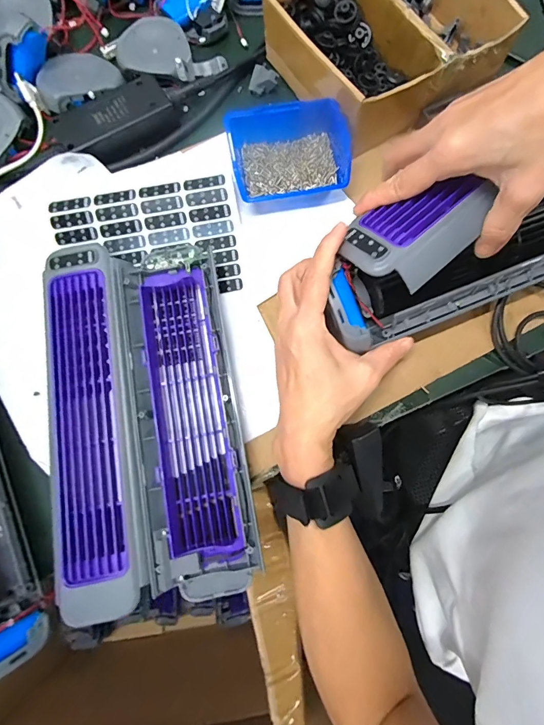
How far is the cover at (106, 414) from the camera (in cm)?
31.4
